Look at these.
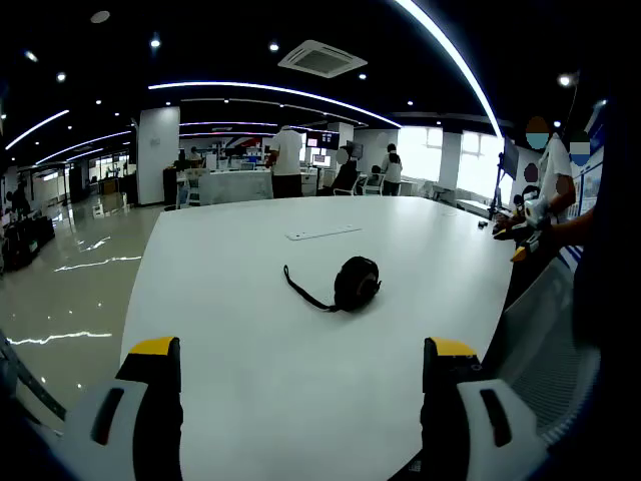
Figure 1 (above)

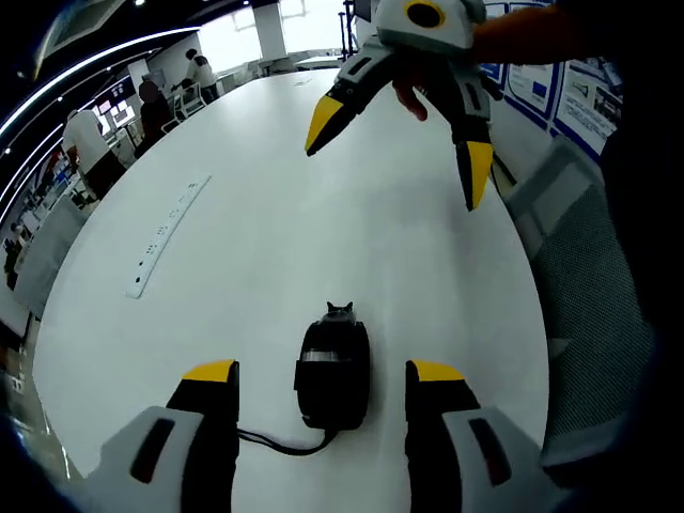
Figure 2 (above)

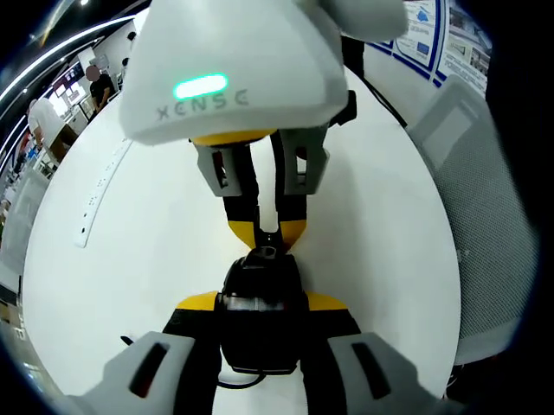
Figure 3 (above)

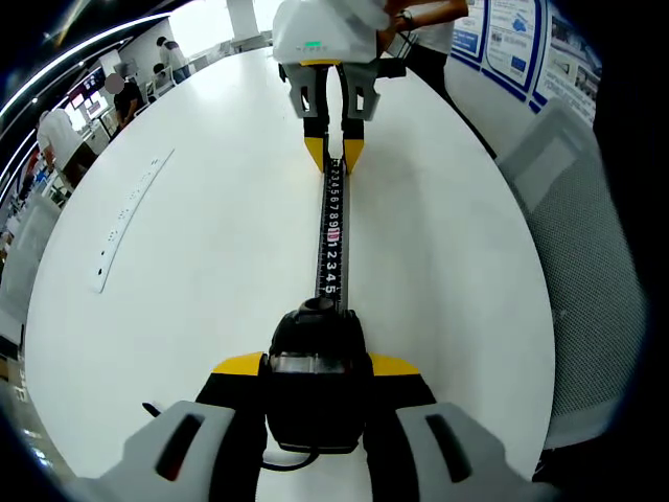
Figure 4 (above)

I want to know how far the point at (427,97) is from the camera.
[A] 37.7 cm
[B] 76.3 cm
[A] 37.7 cm
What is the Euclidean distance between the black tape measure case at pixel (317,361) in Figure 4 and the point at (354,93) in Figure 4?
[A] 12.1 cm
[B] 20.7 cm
[B] 20.7 cm
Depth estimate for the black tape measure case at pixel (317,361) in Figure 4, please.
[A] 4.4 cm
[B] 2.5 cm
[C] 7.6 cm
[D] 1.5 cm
[C] 7.6 cm
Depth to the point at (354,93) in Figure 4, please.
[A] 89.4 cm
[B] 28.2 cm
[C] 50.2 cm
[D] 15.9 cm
[D] 15.9 cm
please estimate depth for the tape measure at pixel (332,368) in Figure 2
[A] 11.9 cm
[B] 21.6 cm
[A] 11.9 cm
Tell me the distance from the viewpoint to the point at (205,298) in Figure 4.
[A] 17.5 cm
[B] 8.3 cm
[A] 17.5 cm
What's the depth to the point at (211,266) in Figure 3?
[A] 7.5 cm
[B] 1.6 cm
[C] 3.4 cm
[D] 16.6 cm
[D] 16.6 cm
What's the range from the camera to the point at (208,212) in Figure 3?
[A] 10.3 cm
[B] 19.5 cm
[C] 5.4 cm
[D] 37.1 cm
[B] 19.5 cm
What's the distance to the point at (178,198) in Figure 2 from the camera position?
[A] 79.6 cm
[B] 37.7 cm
[B] 37.7 cm
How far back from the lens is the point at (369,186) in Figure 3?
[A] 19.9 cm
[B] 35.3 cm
[A] 19.9 cm
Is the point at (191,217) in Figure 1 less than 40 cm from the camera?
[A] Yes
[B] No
[B] No
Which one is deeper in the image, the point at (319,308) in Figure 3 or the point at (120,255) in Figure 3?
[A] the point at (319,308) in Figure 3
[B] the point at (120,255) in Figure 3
[B] the point at (120,255) in Figure 3
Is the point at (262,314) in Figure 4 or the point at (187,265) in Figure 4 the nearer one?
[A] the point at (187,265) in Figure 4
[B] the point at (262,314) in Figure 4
[B] the point at (262,314) in Figure 4
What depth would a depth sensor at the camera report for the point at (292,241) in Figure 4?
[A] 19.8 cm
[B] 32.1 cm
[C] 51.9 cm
[A] 19.8 cm
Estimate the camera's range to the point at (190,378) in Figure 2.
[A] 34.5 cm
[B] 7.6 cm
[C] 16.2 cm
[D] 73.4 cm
[B] 7.6 cm
